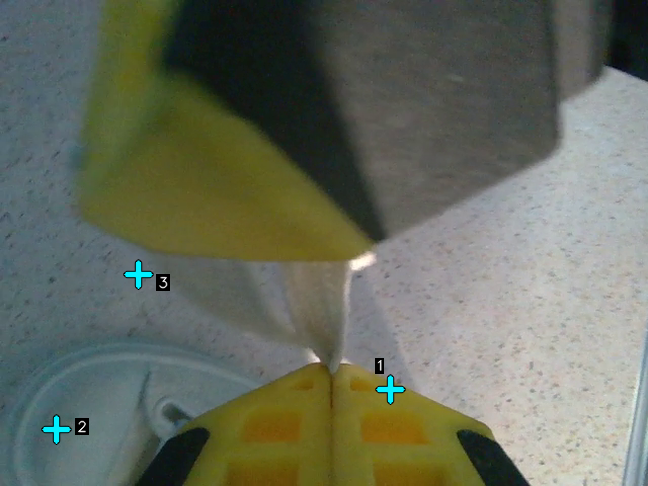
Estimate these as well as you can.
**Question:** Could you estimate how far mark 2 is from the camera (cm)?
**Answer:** It's 15.6 cm away.

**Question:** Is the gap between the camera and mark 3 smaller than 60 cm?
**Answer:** yes

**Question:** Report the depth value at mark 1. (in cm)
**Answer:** 7.6 cm, roughly.

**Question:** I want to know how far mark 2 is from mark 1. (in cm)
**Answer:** The distance is about 15.2 cm.

